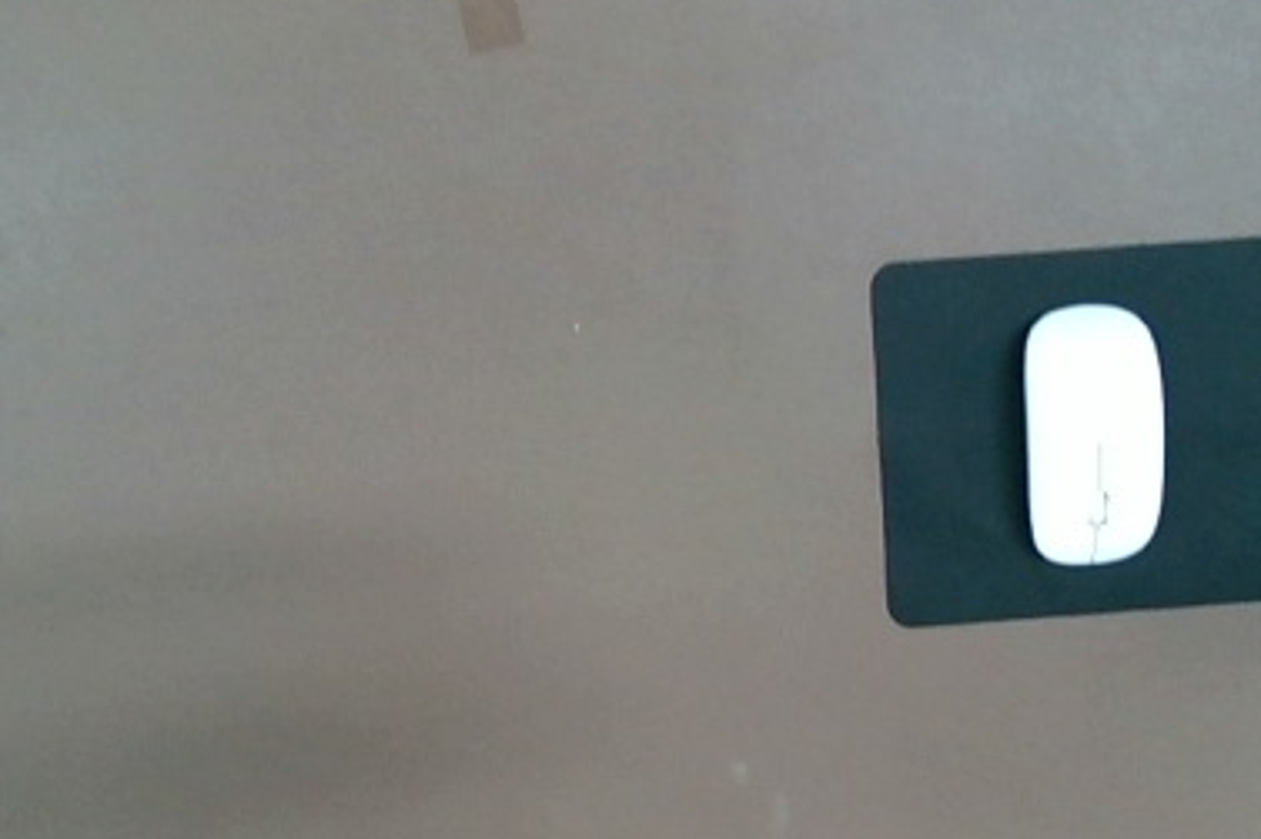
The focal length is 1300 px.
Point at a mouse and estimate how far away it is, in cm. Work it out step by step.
Location: (1092, 366)
Edge pixels: (1093, 305), (1093, 563)
Span in the image = 563 - 305 = 258 px
Physical span ≈ 11.4 cm
Distance from the camera = focal length * physical span / span in the image = 1300 * 11.4 / 258 = 57.4 cm
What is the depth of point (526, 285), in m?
0.559
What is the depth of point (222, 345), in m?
0.562
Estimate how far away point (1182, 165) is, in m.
0.554
